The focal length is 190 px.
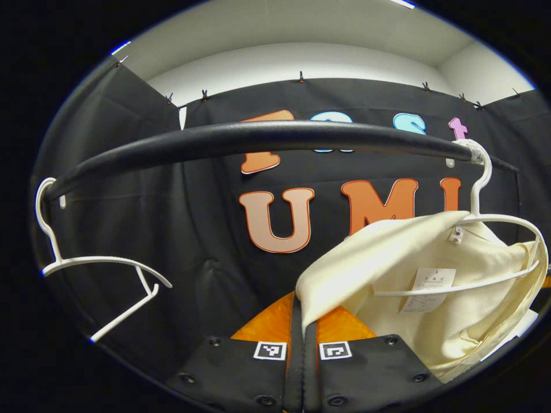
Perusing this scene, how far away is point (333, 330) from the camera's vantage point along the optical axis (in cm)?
7.7

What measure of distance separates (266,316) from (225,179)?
0.794 metres

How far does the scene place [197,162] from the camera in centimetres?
82.9

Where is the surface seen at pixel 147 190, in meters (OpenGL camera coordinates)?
(-0.517, 0.074, -0.604)

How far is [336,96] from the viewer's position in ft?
2.375

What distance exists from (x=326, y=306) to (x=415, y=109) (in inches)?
41.42

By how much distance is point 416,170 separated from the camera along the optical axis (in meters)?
0.600

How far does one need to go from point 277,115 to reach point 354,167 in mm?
454

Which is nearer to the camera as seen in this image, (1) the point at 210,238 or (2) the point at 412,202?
(2) the point at 412,202

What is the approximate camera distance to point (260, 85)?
0.830 meters

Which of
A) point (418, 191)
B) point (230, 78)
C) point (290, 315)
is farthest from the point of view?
point (230, 78)

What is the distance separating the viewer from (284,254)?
76.6cm

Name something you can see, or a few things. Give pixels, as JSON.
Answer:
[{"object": "empty white hanger", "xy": [97, 258]}, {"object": "black rail", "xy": [258, 137]}, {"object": "cream garment", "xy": [396, 252]}]

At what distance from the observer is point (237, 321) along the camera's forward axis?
0.788 m

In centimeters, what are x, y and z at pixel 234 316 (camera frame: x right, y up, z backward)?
(-24.1, -64.7, -79.0)

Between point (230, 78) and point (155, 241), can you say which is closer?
point (155, 241)

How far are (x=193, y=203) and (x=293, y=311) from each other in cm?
81.5

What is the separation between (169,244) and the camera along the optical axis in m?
0.650
